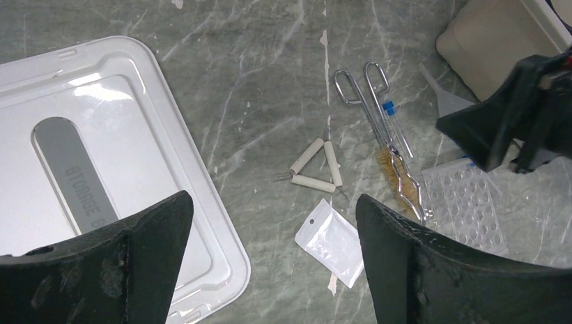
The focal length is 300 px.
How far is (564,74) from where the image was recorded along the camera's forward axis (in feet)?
0.67

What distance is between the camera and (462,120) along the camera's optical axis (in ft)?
0.95

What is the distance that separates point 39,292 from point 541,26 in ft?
1.44

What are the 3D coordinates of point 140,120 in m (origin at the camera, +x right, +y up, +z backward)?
(-0.143, 0.040, -0.295)

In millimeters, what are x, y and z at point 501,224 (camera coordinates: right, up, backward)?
(322, -93, -443)

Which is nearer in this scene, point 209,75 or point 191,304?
point 191,304

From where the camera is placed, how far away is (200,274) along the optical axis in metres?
0.30

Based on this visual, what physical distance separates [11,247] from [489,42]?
54.4cm

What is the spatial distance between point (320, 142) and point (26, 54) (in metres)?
0.31

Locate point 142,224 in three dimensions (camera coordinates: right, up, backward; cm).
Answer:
(-4.7, -2.0, -9.8)

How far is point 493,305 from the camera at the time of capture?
0.173 ft

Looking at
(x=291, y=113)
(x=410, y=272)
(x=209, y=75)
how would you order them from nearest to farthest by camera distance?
(x=410, y=272)
(x=209, y=75)
(x=291, y=113)

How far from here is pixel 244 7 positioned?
35.6 centimetres

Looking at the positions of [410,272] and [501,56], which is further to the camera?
[501,56]

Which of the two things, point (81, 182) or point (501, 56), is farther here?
point (501, 56)

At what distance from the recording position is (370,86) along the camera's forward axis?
39.6 cm

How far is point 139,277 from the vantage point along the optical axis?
95mm

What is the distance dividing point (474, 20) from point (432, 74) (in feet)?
0.28

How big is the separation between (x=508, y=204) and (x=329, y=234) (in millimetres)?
307

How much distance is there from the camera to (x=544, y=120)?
220mm

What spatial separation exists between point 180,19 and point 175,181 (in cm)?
18.0

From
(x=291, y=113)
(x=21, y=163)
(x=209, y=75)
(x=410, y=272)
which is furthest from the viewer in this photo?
(x=291, y=113)

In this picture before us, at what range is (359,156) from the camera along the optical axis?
38.1 centimetres
